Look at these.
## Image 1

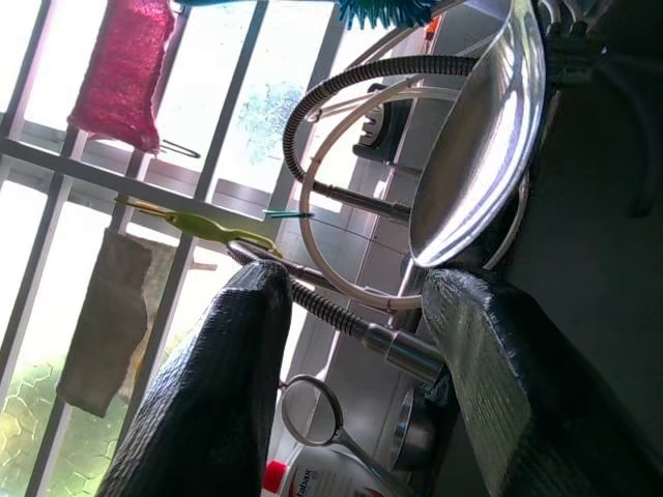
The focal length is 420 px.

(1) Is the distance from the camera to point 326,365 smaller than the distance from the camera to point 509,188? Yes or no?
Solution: no
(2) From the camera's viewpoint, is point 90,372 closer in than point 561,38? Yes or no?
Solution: no
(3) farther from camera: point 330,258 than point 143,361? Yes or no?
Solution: no
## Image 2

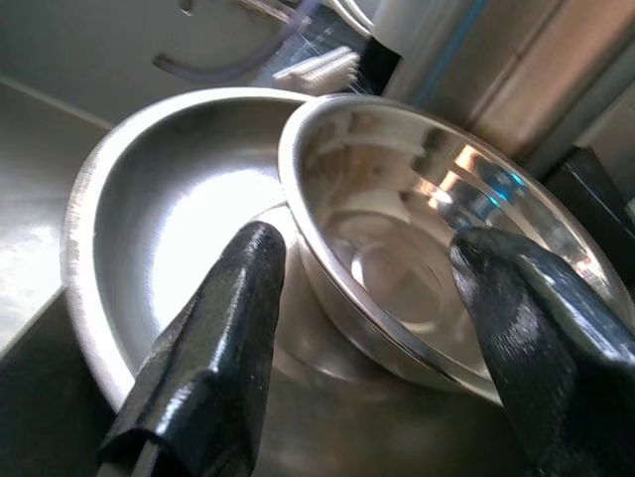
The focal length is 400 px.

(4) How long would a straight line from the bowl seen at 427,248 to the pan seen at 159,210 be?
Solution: 118mm
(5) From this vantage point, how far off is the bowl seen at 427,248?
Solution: 185mm
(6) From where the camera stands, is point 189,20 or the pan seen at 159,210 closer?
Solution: the pan seen at 159,210
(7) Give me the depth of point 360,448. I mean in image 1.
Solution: 471mm
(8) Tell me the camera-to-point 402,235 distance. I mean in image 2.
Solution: 186mm
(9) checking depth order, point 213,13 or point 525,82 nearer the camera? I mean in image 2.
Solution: point 525,82
